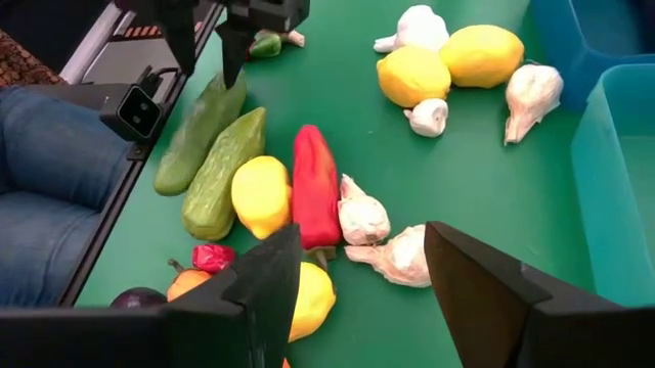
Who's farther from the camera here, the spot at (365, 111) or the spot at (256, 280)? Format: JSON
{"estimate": "spot at (365, 111)"}

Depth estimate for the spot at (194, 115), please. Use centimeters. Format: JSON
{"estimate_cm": 31.9}

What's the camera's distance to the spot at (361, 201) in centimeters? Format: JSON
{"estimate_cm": 24.5}

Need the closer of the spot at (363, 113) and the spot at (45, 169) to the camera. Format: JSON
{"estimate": "spot at (363, 113)"}

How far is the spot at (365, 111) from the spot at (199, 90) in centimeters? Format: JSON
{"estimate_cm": 20.9}

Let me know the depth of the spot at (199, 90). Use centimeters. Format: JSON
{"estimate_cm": 39.8}

